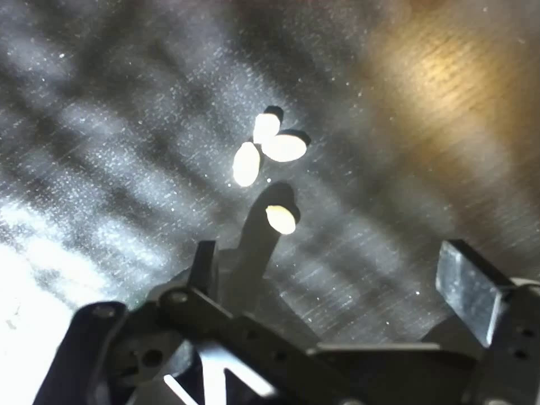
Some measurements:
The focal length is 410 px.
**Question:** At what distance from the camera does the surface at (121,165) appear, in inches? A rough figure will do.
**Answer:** Roughly 9 inches.

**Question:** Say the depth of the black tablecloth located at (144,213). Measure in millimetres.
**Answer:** Roughly 227 millimetres from the viewpoint.

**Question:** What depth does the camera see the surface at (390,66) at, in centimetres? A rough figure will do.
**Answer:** 21 centimetres from the camera.

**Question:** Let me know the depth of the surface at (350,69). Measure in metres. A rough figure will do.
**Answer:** Somewhere near 0.21 metres.

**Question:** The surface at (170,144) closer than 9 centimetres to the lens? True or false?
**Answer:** False.

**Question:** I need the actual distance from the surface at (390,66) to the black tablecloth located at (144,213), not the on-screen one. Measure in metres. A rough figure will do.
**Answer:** Just about 0.15 metres.

